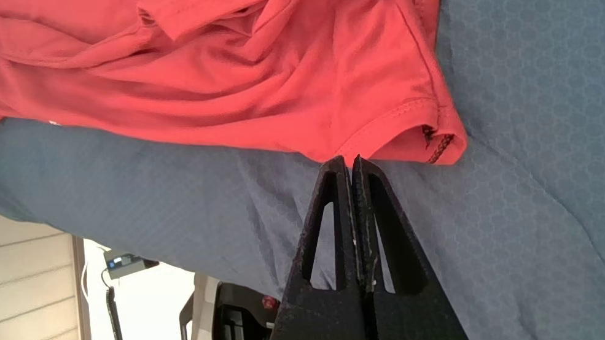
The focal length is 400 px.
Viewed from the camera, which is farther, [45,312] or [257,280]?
[45,312]

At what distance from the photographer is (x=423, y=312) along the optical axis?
0.079 metres

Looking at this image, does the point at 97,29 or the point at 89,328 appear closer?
the point at 97,29

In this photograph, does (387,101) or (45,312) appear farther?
(45,312)

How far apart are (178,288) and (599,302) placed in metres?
1.266

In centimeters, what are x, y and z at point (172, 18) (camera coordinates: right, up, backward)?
(-8.0, 9.4, -25.0)

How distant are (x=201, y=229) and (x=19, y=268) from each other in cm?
141.9

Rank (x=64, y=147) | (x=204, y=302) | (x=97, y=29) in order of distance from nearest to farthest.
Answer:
(x=97, y=29), (x=64, y=147), (x=204, y=302)

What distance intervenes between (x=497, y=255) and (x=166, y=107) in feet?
0.813

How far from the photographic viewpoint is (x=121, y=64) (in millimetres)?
328

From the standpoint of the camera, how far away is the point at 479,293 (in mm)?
210

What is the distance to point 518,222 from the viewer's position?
0.193m

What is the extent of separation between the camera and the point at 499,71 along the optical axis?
0.195 m

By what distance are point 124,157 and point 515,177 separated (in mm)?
325

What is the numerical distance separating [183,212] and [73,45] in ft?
0.607

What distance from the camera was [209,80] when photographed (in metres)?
0.278

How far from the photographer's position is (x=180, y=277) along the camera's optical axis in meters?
1.264

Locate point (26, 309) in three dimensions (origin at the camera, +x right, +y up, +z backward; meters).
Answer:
(-0.985, -0.496, -1.408)

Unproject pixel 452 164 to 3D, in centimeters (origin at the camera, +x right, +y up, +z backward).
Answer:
(8.0, 0.3, -20.8)

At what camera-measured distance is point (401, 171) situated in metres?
0.219

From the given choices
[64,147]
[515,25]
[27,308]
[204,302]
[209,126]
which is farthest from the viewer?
[27,308]

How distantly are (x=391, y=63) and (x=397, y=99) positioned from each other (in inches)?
0.78

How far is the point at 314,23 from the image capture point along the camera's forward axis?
0.231m
